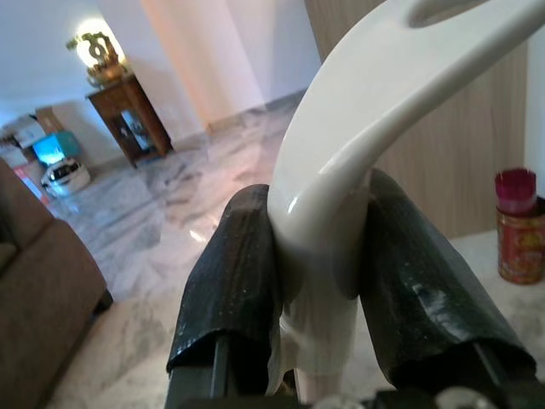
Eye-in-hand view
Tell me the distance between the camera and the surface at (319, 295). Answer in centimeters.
7.6 cm
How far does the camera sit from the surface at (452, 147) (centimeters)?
92.0 cm
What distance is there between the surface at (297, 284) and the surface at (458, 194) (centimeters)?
106.8 cm
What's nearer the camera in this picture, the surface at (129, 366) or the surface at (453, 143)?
the surface at (453, 143)
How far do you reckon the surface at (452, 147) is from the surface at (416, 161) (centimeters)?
9.5 cm
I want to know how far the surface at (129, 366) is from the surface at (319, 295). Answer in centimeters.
131.4 cm
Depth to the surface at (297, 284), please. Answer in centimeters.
7.4 cm
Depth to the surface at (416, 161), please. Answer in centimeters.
94.9 cm
